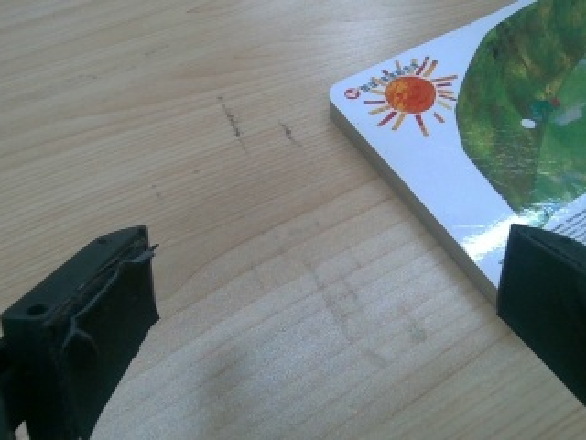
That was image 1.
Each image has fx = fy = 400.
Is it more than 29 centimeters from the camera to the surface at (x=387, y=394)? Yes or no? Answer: No.
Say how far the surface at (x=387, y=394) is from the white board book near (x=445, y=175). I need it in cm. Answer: Approx. 8.3 centimeters.
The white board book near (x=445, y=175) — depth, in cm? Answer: Approx. 15.4 centimeters.
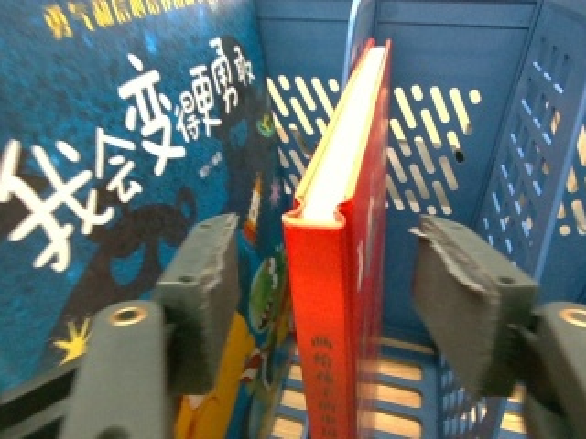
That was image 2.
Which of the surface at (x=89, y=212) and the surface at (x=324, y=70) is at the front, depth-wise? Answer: The surface at (x=89, y=212).
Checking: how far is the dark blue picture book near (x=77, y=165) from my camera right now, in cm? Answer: Approx. 11.0 centimeters.
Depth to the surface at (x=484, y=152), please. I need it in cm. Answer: Approx. 24.0 centimeters.
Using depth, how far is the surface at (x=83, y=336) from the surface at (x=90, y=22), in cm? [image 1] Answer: Approx. 24.0 centimeters.
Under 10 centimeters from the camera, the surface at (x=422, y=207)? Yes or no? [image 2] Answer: No.
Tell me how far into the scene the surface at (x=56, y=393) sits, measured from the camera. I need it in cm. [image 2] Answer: Approx. 6.3 centimeters.
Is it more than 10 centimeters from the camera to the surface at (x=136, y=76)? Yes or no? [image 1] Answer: Yes.
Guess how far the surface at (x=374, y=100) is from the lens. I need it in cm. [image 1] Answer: Approx. 17.5 centimeters.
